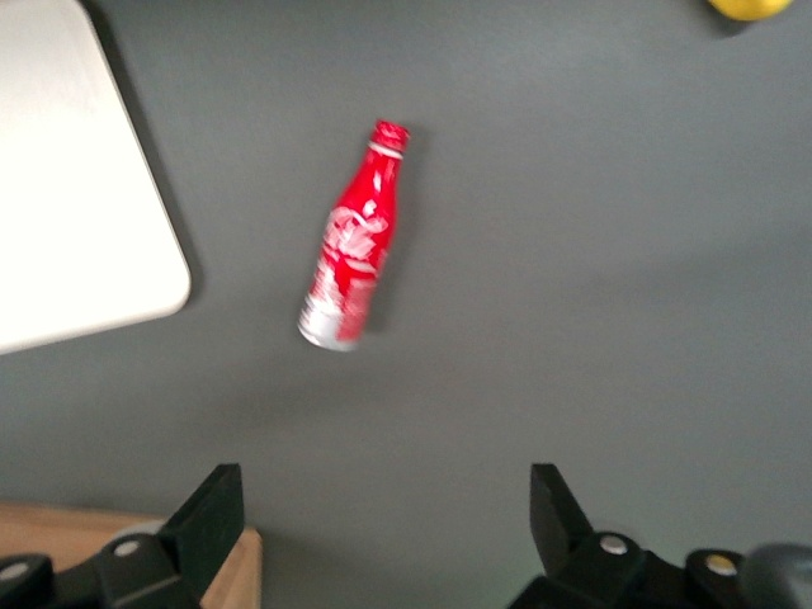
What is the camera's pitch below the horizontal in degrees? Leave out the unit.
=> 72
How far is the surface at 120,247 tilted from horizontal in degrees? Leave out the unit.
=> 1
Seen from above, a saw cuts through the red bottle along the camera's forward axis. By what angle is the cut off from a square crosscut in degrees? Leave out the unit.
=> 72
